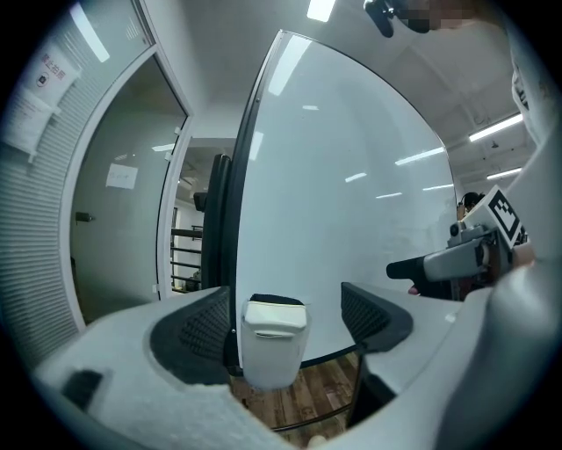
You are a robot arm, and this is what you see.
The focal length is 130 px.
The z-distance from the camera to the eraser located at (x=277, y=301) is 4.5 inches.
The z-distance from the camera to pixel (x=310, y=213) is 7.0 inches.
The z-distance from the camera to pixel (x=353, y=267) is 7.7 inches.
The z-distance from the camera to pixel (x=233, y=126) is 53.2 inches.
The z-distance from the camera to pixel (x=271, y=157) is 6.5 inches.
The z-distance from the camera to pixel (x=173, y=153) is 43.2 inches.
